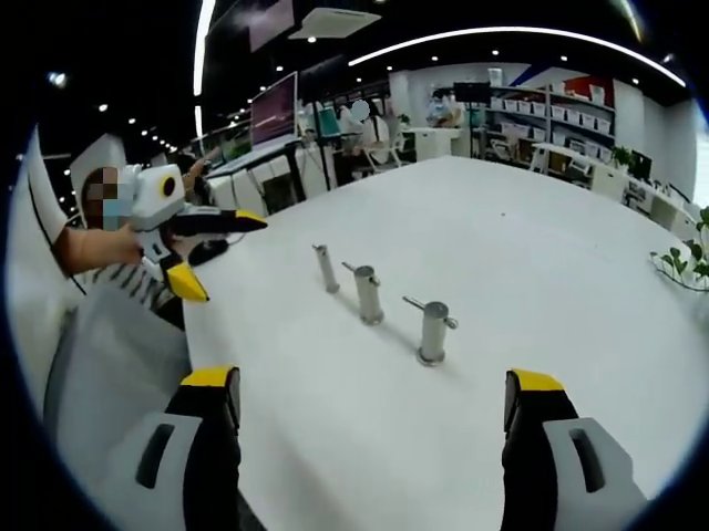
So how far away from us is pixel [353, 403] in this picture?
~17.6 cm.
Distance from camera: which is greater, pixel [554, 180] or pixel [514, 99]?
Pixel [514, 99].
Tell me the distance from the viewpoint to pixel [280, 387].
~19.2 cm.
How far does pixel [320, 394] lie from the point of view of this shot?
~18.6 cm.
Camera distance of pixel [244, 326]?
~26.4 cm.
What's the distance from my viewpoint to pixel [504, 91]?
~330.4 cm.
